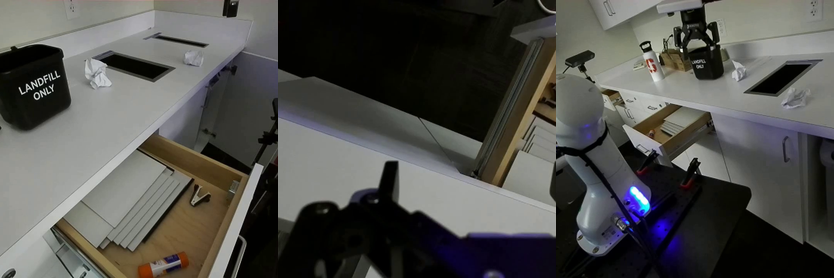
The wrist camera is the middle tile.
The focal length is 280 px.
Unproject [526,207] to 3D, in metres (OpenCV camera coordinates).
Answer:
(0.172, 0.109, 0.444)

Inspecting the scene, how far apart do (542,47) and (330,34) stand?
3.047ft

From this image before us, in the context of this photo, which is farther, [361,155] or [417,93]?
[417,93]

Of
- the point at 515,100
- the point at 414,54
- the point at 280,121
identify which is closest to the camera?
the point at 280,121

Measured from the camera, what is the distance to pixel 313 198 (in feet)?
1.253

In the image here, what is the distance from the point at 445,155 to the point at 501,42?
0.894m

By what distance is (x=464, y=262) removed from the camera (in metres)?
0.073

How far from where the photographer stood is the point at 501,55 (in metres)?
1.303

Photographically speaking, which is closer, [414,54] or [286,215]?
[286,215]

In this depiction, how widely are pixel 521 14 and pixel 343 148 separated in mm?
1228

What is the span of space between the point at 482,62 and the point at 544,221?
38.39 inches

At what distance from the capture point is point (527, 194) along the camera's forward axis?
0.488 m

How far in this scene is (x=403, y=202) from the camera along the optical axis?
0.409 m

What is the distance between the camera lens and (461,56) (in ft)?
4.196

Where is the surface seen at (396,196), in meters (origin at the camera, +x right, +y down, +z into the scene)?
(-0.010, 0.028, 0.134)

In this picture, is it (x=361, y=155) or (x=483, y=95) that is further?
(x=483, y=95)

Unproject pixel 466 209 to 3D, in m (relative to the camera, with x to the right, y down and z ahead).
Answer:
(0.075, 0.108, 0.428)

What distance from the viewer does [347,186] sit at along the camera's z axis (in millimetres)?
385

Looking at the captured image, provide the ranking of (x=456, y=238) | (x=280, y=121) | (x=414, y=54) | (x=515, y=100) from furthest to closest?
1. (x=414, y=54)
2. (x=515, y=100)
3. (x=280, y=121)
4. (x=456, y=238)

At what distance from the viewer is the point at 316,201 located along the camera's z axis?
0.383 meters

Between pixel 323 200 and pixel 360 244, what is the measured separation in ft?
0.954

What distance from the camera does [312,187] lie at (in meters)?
0.379

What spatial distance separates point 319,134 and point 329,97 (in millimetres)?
434
